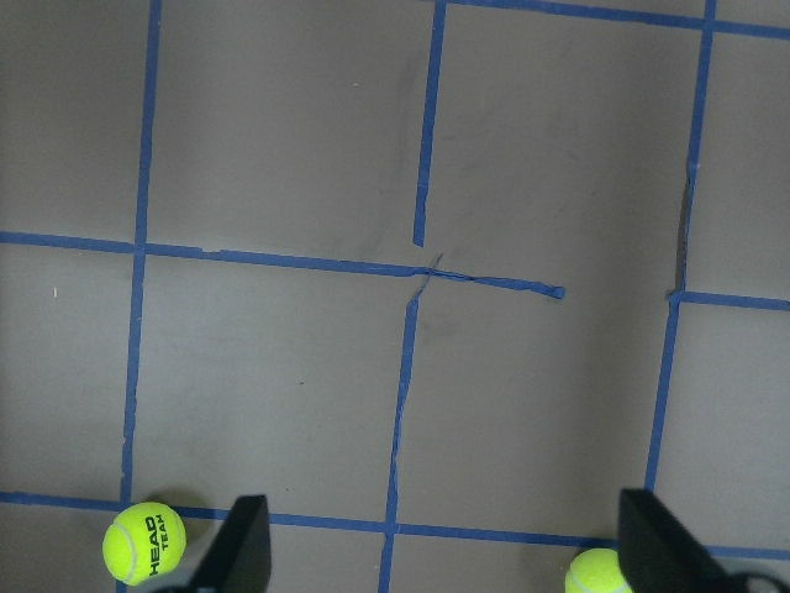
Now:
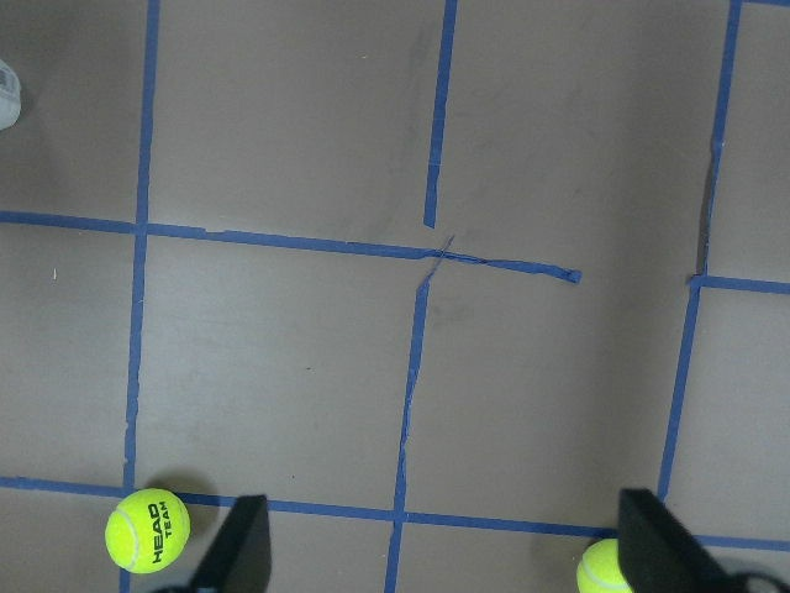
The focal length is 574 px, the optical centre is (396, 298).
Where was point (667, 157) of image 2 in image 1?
[645, 178]
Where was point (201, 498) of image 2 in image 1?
[197, 511]
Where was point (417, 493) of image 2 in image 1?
[409, 505]
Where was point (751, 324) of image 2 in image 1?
[728, 337]
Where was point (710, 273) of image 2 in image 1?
[688, 289]
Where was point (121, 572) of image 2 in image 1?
[118, 584]
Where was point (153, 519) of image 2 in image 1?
[150, 532]
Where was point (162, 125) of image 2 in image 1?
[160, 149]
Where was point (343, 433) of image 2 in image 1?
[336, 446]
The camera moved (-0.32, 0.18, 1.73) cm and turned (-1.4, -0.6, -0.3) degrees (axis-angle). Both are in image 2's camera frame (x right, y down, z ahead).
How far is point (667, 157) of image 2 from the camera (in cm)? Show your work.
Same point in image 1: (645, 178)
Lens distortion: small
With the camera's turn undone = (645, 178) rotated by (1.4, 0.6, 0.3) degrees = (654, 164)
Shift in x = 654 - 667 = -13 px
Pixels from centre = 654 - 396 = 258 px
Depth = (focal length * move right - pixels from centre * move ahead) / shift = (574 * (-0.32) - 258 * 1.73) / (-13) = (-183.68 - 446.34) / (-13) = -630.02 / (-13) = 48.5 cm
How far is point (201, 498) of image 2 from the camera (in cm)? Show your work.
Same point in image 1: (197, 511)
Lens distortion: small
With the camera's turn undone = (197, 511) rotated by (1.4, 0.6, 0.3) degrees = (204, 493)
Shift in y = 493 - 498 = -5 px, too small to triangulate
Depth by eye: about 51.9 cm
